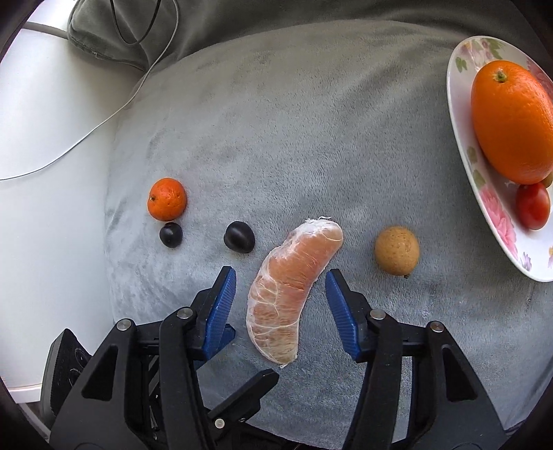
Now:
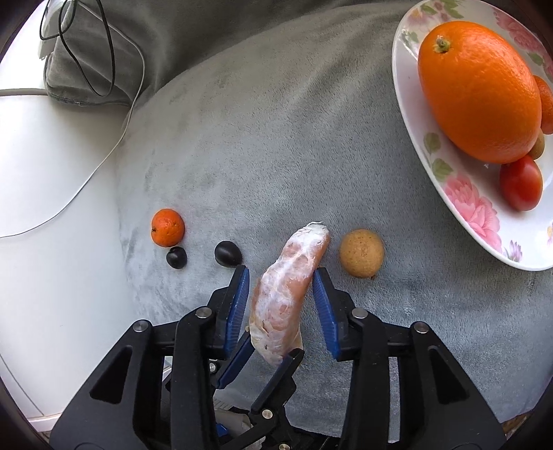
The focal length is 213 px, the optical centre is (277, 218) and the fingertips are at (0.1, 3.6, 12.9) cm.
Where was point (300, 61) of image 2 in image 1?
[352, 57]
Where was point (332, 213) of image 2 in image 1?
[367, 206]
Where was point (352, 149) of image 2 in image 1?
[395, 148]
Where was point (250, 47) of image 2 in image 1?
[299, 33]
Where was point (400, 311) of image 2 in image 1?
[417, 314]
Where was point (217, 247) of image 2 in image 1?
[230, 226]
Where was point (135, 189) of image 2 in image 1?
[134, 155]
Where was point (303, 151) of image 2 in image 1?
[345, 141]
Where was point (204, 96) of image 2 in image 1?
[240, 69]
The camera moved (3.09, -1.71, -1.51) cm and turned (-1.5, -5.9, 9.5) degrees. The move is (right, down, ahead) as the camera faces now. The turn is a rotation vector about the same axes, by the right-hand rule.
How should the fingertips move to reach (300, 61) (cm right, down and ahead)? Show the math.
Same point in image 1: (352, 57)
Lens distortion: too large to triangulate
Estimated depth ≈ 12.9 cm
Right of the camera ≈ 1.7 cm
Down from the camera ≈ -11.9 cm
Offset = (right, down, depth) − fingertips = (1.7, -11.9, 12.9) − (0.1, 3.6, 12.9) = (1.6, -15.5, 0.0) cm
Would closing now pinch that exact spot? no
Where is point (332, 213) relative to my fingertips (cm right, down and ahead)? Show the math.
Same point in image 1: (367, 206)
Lens distortion: too large to triangulate
Estimated depth ≈ 13.2 cm
Right of the camera = (x − centre x) × depth ÷ focal length = (332 − 277) × 13.2 ÷ 213 = 3.4 cm
Down from the camera = (y − centre y) × depth ÷ focal length = (213 − 218) × 13.2 ÷ 213 = -0.3 cm
Offset = (right, down, depth) − fingertips = (3.4, -0.3, 13.2) − (0.1, 3.6, 12.9) = (3.3, -3.9, 0.3) cm
Would closing now pinch that exact spot? no
